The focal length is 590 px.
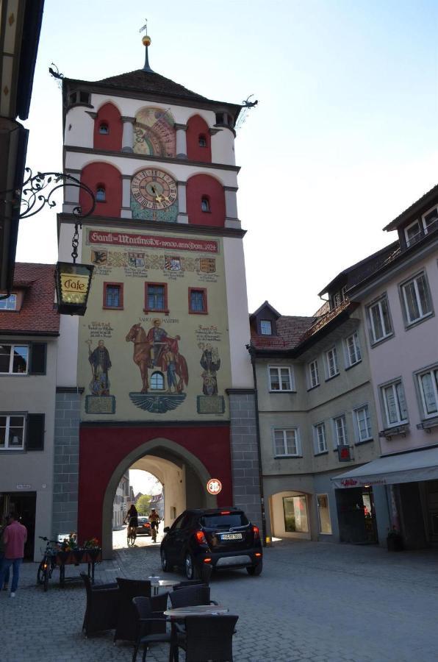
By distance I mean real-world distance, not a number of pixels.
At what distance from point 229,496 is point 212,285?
390 inches

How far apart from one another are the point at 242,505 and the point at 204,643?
20.2 meters

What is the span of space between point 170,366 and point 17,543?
44.9ft

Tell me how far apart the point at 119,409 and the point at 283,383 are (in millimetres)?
8071

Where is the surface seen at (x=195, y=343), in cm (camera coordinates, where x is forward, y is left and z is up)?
(2717, 110, -56)

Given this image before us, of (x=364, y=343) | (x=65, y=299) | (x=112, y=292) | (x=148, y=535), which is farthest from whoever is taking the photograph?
(x=148, y=535)

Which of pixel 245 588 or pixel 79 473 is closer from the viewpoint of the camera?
pixel 245 588

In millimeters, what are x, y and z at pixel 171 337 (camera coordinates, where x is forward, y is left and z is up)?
(26891, 2157, -284)

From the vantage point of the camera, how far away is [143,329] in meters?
26.7

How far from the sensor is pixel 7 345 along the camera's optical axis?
79.4ft

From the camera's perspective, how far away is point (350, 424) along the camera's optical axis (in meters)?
23.5

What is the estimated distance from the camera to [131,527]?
97.0 ft

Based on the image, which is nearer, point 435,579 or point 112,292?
point 435,579

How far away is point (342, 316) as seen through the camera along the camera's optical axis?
23250 millimetres

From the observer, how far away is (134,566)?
62.8 ft

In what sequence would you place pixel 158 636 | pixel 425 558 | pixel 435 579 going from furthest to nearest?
pixel 425 558 → pixel 435 579 → pixel 158 636

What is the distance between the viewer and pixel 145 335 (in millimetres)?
26609

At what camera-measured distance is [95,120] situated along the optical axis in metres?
30.4

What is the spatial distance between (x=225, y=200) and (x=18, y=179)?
886 inches

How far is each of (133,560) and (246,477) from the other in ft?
21.7

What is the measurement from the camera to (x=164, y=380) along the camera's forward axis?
26.1 meters

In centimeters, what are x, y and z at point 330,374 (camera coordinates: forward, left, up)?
(2594, -489, -192)

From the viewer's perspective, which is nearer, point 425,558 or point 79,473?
point 425,558
